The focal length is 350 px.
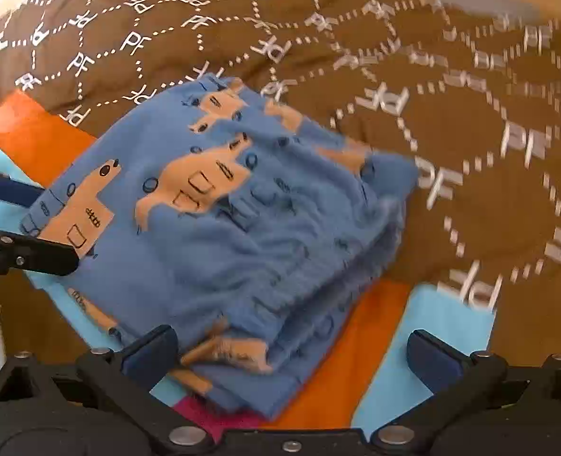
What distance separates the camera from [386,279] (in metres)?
0.181

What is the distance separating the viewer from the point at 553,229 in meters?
0.166

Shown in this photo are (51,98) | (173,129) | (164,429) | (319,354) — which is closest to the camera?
(164,429)

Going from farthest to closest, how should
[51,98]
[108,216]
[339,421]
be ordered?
[51,98] → [108,216] → [339,421]

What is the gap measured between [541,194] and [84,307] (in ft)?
0.887

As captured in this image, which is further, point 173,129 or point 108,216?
point 173,129

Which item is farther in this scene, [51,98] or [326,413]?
[51,98]

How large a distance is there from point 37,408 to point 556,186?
0.257 metres

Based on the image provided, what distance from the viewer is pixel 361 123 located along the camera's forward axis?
9.03 inches

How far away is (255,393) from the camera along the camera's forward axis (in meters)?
0.126

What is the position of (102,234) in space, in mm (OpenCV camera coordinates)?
(-107, 3, 196)

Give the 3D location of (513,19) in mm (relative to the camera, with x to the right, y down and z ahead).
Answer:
(274, -256, 305)

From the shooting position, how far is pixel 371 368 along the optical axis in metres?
0.139

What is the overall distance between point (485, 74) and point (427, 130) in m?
0.129

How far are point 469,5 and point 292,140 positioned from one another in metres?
0.364

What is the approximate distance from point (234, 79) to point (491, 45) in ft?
0.902

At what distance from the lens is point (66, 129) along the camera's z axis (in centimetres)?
30.9

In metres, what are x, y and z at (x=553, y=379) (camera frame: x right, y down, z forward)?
(0.069, 0.037, 0.065)

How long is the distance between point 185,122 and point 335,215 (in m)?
0.132

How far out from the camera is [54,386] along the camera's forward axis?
0.065m

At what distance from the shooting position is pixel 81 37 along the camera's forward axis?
33.5 cm

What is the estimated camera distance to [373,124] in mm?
225

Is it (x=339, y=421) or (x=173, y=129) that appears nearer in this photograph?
(x=339, y=421)
